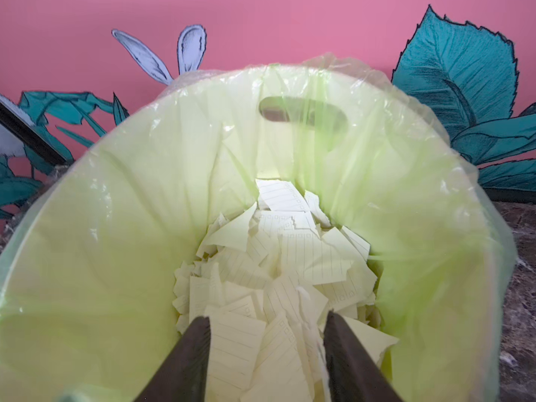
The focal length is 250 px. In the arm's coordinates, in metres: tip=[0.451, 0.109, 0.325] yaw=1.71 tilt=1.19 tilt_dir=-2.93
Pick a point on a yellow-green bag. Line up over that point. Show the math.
Yellow-green bag: pixel (141, 193)
Going straight down, the gripper lands at: (298, 375)
Offset right in the image ≈ -0.132 m
Offset up in the image ≈ 0.126 m
Image right, in the arm's axes = (cos(yaw), sin(yaw)) = (cos(1.71), sin(1.71)) = (-0.139, 0.990)
Image up, in the arm's axes = (-sin(yaw), cos(yaw)) = (-0.990, -0.139)
Move = offset right * image right + offset up * image up = -0.132 * (-0.139, 0.990) + 0.126 * (-0.990, -0.139) = (-0.106, -0.148) m
New position = tip + move = (0.451, 0.109) + (-0.106, -0.148) = (0.345, -0.039) m
Distance to move = sqrt((-0.106)^2 + (-0.148)^2) = 0.182 m
Already lined up (within 0.02 m)? 0.182 >= 0.02, so no
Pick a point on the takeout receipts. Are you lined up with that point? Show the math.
Takeout receipts: pixel (281, 263)
Going straight down, the gripper lands at: (298, 375)
Offset right in the image ≈ -0.014 m
Offset up in the image ≈ 0.102 m
Image right, in the arm's axes = (cos(yaw), sin(yaw)) = (cos(1.71), sin(1.71)) = (-0.139, 0.990)
Image up, in the arm's axes = (-sin(yaw), cos(yaw)) = (-0.990, -0.139)
Move = offset right * image right + offset up * image up = -0.014 * (-0.139, 0.990) + 0.102 * (-0.990, -0.139) = (-0.099, -0.028) m
New position = tip + move = (0.451, 0.109) + (-0.099, -0.028) = (0.352, 0.081) m
Distance to move = sqrt((-0.099)^2 + (-0.028)^2) = 0.103 m
Lined up (within 0.02 m)? 0.103 >= 0.02, so no
